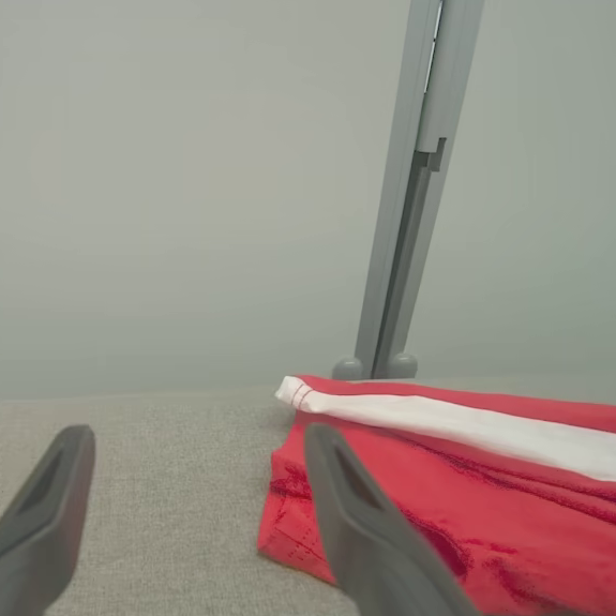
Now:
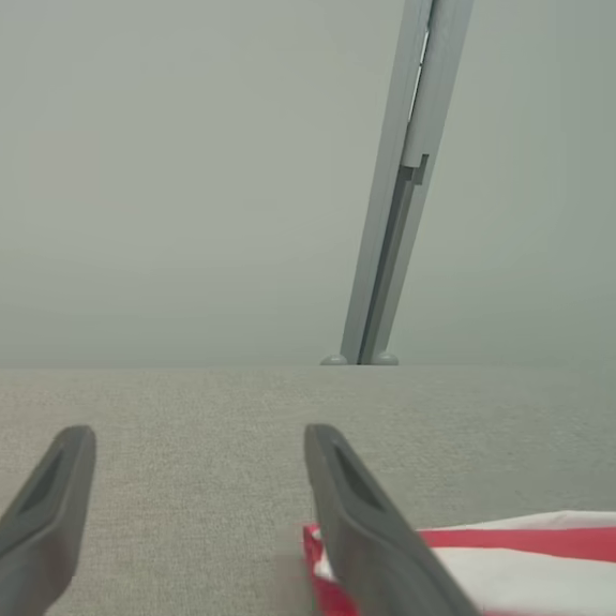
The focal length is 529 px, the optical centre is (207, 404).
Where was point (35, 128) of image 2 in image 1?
[12, 127]
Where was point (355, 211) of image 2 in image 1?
[366, 203]
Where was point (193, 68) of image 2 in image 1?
[182, 52]
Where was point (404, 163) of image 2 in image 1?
[419, 148]
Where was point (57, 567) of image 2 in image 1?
on the gripper
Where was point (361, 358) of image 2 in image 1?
[377, 361]
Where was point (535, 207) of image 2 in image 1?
[563, 190]
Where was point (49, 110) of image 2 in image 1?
[26, 108]
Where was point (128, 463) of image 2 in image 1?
[118, 528]
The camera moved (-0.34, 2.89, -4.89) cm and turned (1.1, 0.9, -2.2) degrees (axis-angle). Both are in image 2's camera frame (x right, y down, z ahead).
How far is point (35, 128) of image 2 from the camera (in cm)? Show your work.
Same point in image 1: (12, 127)
Lens distortion: small
Corrected for the turn = (12, 127) rotated by (-1.1, -0.9, 2.2) degrees = (15, 131)
Disparity in x = 15 - 35 = -20 px
Pixels from centre = 15 - 207 = -192 px
Depth = (focal length * move right - pixels from centre * move ahead) / disparity = (529 * (-0.34) - (-192) * (-4.89)) / (-20) = (-179.86 - 938.88) / (-20) = -1118.74 / (-20) = 55.9 cm
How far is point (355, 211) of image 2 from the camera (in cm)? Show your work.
Same point in image 1: (366, 203)
Lens distortion: small
Corrected for the turn = (366, 203) rotated by (-1.1, -0.9, 2.2) degrees = (363, 221)
Disparity in y = 221 - 211 = 10 px
Pixels from centre = 221 - 404 = -183 px
Depth = (focal length * move down - pixels from centre * move ahead) / disparity = (529 * 2.89 - (-183) * (-4.89)) / 10 = (1528.81 - 894.87) / 10 = 633.94 / 10 = 63.4 cm
